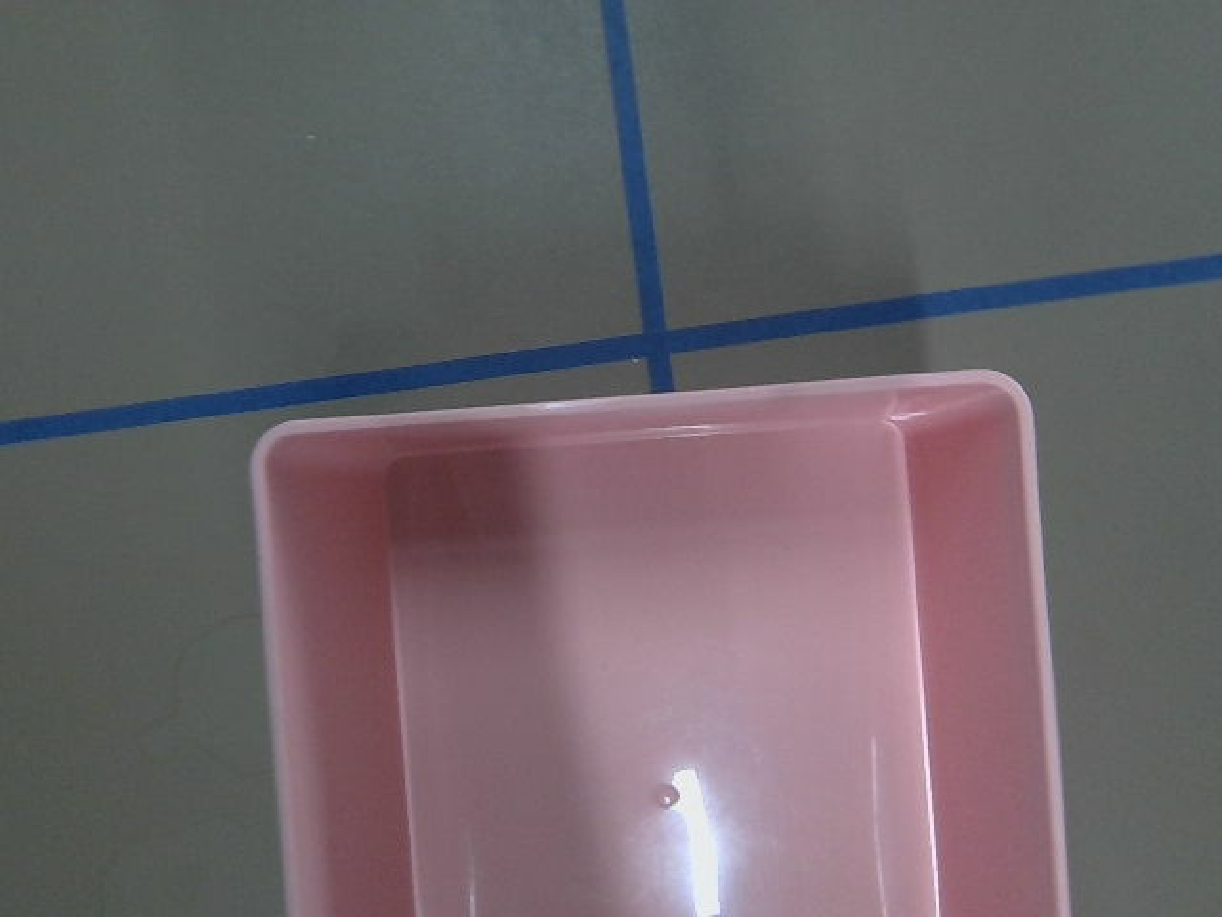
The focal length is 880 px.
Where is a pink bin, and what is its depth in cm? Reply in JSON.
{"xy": [694, 654], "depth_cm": 37.5}
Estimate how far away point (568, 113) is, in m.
0.378
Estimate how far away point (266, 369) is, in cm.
38.6
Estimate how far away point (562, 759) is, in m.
0.378
